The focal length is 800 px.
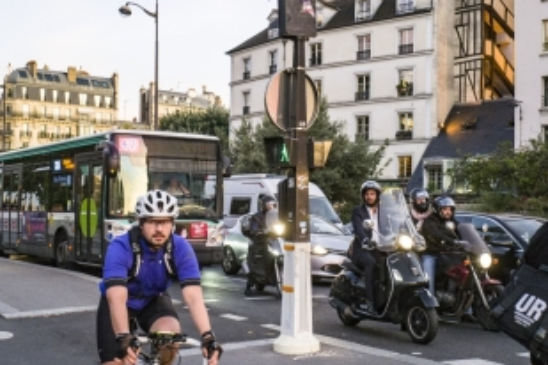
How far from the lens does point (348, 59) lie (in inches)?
2097

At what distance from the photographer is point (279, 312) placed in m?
11.9

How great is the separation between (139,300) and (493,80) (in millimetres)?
48972

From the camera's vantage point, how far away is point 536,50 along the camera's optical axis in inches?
1672

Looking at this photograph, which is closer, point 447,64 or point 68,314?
point 68,314

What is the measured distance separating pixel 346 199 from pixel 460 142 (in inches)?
337

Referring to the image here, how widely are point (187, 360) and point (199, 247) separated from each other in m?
9.89

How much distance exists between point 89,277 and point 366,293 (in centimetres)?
816

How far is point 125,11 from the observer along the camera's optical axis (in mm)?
30666

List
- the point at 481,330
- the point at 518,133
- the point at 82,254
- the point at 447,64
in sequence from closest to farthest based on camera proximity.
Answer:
the point at 481,330
the point at 82,254
the point at 518,133
the point at 447,64

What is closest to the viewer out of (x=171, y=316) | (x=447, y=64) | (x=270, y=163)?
(x=171, y=316)

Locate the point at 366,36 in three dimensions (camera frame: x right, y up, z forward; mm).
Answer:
(5967, 9447, 52501)

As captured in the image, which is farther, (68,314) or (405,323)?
(68,314)

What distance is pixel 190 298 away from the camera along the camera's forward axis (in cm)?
429

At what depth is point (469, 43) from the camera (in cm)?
5031

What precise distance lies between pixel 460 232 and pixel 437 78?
3955cm

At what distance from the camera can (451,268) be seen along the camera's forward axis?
1055 cm

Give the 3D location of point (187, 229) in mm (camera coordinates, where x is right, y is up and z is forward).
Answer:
(-1917, -1040, 17588)

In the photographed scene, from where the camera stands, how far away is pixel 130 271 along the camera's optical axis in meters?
4.21

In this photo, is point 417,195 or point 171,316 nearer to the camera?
point 171,316

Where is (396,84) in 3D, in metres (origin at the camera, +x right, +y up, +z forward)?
(7.65, 6.13, 50.59)

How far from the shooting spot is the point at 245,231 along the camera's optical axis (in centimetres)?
1480

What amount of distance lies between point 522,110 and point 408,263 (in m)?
35.5
